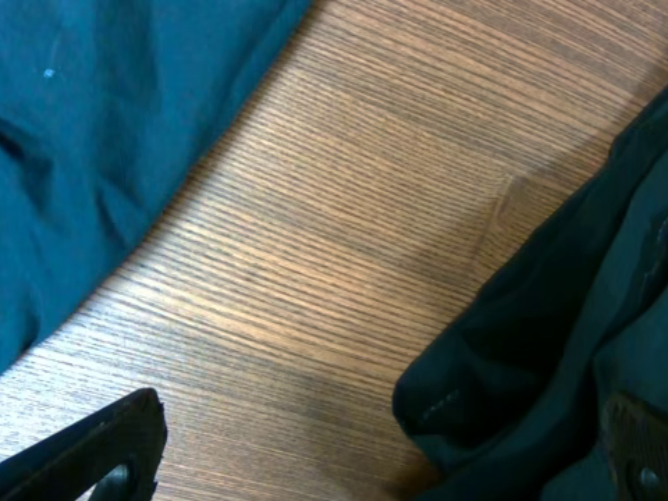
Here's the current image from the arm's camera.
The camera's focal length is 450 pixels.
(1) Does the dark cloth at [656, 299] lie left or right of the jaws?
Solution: Pretty sure it's right.
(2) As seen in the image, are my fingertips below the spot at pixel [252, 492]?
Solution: No.
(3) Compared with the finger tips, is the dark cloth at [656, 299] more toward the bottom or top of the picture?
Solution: The dark cloth at [656, 299] is nearer the top of the picture than the finger tips.
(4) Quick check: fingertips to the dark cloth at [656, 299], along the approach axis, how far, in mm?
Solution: The dark cloth at [656, 299] is 86 millimeters ahead.
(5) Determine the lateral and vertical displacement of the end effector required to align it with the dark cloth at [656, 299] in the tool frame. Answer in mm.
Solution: Move the gripper 111 millimeters to the right and 26 millimeters down.
